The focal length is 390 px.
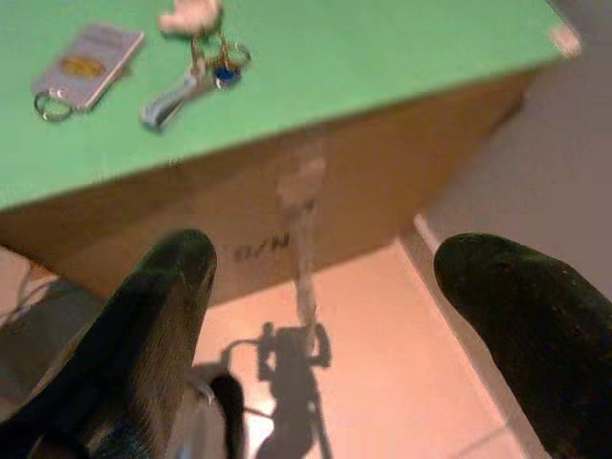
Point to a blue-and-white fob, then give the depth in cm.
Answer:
[186,90], 25.8 cm

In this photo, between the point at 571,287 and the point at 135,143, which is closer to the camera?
the point at 571,287

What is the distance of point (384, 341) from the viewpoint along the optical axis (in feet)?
2.314

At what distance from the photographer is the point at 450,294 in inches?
3.89

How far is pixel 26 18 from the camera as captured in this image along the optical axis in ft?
0.920

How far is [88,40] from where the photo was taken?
0.273 metres

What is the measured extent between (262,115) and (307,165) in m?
0.072

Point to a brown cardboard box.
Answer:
(282, 221)

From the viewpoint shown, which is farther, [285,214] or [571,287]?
[285,214]

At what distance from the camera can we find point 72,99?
253mm

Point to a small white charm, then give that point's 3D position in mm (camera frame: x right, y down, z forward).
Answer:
(190, 15), at (-82, -150, 272)

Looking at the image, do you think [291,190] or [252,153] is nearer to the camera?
[252,153]

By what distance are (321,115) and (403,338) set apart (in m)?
0.559

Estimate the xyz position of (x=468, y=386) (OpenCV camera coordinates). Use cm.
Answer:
(29.0, 28.5, 68.5)

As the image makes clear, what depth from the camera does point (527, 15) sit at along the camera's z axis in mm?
308

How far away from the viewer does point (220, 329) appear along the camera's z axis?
0.695 meters

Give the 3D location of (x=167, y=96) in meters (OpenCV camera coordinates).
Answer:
(-0.091, -0.086, 0.253)

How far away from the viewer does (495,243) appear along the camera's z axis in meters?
0.086

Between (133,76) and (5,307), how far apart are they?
2.186ft

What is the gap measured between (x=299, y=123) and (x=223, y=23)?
104 millimetres
